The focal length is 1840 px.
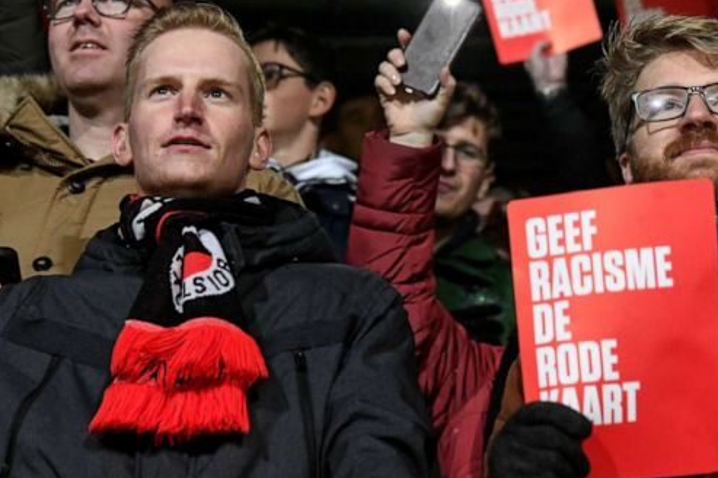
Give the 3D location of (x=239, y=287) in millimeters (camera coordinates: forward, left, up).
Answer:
(2777, 179, -73)

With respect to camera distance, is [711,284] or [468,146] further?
[468,146]

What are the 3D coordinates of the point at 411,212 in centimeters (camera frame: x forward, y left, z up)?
(336, -10, 5)

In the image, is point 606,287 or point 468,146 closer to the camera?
point 606,287

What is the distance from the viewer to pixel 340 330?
2.68 meters

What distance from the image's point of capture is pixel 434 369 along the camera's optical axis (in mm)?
3352

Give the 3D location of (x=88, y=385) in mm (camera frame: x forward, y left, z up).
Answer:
(2656, 386, -209)

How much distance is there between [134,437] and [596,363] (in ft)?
2.17

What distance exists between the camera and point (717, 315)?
2.38 m

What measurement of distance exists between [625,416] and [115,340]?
0.78 metres

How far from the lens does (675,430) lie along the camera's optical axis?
237 cm

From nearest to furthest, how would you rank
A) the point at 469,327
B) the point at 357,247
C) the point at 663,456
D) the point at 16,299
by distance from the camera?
1. the point at 663,456
2. the point at 16,299
3. the point at 357,247
4. the point at 469,327

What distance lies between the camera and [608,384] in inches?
93.4

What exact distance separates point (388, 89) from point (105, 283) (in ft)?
2.89

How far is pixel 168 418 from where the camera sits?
251 cm

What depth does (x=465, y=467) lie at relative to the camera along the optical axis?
3154 mm

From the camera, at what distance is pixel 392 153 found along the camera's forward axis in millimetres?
3352

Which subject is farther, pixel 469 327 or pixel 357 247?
pixel 469 327

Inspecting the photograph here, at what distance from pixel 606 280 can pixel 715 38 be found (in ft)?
2.57

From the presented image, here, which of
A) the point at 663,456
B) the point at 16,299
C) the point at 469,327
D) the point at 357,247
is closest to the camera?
the point at 663,456

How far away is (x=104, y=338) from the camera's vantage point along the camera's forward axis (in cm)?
271

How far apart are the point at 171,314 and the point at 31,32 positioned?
5.83ft

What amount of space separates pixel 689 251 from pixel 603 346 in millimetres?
167
